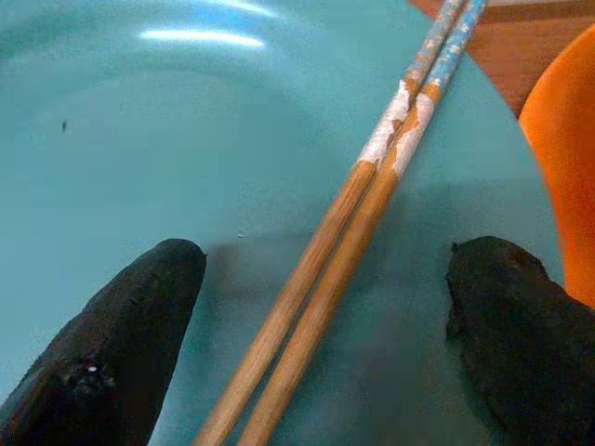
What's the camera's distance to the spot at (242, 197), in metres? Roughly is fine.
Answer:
about 0.12 m
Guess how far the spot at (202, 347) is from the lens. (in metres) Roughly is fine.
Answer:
about 0.10 m
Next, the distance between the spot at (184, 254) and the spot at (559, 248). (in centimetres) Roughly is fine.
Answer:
about 10 cm
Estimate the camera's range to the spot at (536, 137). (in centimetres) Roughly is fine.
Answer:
about 13 cm
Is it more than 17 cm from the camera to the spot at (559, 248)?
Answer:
no
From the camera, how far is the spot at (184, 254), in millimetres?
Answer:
about 90 mm
